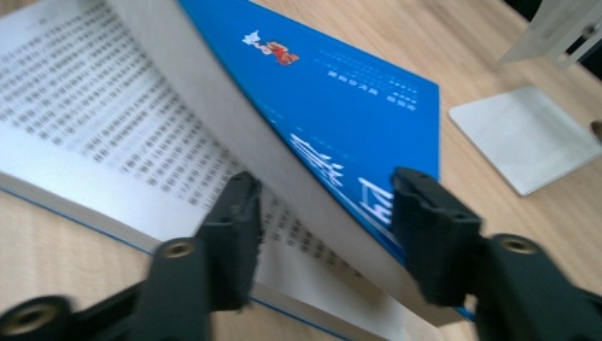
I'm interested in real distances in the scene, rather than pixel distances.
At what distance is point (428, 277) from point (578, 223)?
0.211m

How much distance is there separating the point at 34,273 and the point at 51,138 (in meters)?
0.057

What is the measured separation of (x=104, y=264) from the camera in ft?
0.423

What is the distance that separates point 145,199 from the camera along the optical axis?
0.398 ft

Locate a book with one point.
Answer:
(298, 176)

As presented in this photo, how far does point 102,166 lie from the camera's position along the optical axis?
136 millimetres

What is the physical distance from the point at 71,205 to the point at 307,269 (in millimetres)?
101

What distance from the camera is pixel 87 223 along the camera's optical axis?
133mm

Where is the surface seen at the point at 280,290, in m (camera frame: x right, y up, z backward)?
(-0.007, -0.043, -0.110)

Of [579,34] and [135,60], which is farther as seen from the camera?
[579,34]

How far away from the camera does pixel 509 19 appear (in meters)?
0.383

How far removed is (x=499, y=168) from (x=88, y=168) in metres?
0.252

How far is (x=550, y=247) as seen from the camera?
194 millimetres

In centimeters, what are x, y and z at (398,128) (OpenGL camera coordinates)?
(5.2, 2.2, -16.5)

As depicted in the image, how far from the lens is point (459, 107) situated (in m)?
0.252

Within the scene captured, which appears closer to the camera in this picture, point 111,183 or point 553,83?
point 111,183

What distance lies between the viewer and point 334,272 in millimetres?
123
